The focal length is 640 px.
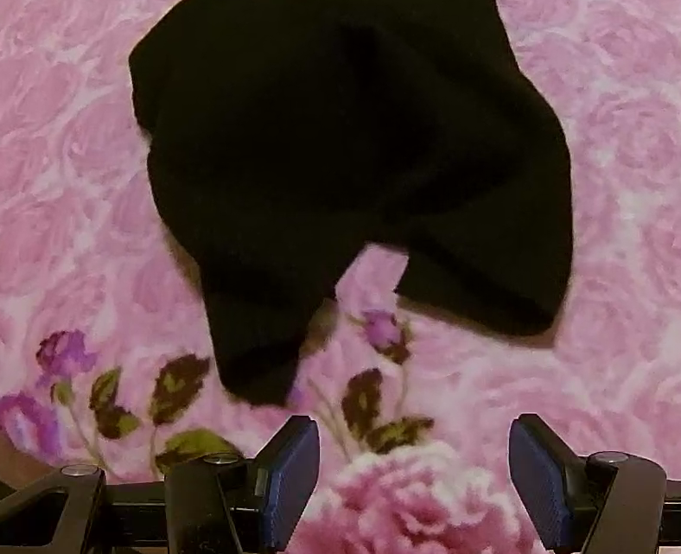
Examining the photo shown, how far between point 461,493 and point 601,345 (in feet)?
0.526

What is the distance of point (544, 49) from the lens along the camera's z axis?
0.663 metres

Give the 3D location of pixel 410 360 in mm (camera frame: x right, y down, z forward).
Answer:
(53, 64, 486)

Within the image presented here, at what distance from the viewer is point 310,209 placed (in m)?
0.569

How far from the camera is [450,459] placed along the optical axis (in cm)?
43.8

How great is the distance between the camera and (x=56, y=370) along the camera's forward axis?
0.528 metres

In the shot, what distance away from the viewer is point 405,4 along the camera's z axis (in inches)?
27.56

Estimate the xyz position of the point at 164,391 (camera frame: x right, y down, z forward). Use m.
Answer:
(-0.143, 0.092, 0.502)

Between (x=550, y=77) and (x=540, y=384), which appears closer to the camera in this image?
(x=540, y=384)

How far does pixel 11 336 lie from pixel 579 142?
578 millimetres

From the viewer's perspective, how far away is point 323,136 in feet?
1.938

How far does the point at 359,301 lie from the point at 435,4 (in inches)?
15.51

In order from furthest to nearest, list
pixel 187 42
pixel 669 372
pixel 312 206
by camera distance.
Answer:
pixel 187 42 > pixel 312 206 > pixel 669 372

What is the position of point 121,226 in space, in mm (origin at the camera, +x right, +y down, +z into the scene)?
(-215, -49, 605)

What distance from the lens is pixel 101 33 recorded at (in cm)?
80.8

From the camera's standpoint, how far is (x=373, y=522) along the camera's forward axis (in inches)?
16.69

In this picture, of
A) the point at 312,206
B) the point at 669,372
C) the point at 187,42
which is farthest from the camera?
the point at 187,42

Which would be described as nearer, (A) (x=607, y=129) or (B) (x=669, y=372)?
(B) (x=669, y=372)

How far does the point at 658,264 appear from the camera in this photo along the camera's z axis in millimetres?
500

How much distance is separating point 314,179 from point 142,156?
206 millimetres

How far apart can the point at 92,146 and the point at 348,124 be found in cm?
30.1

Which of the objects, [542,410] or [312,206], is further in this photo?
[312,206]

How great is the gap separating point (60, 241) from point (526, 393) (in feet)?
1.520
